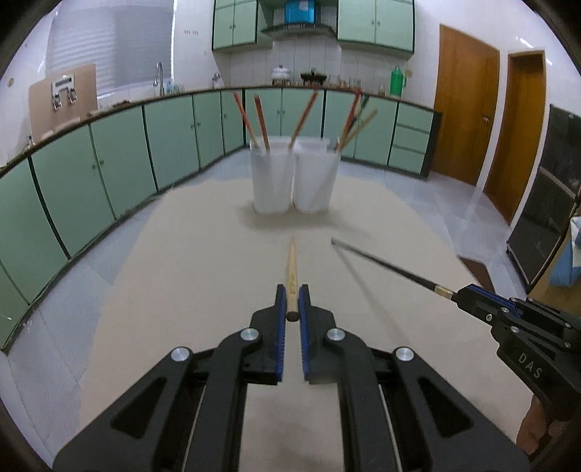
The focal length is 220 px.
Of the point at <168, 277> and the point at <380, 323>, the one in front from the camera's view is the point at <380, 323>.
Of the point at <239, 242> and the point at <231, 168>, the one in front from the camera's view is the point at <239, 242>.
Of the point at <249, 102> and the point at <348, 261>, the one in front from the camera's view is the point at <348, 261>.
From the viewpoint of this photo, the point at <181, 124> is 1440 mm away.
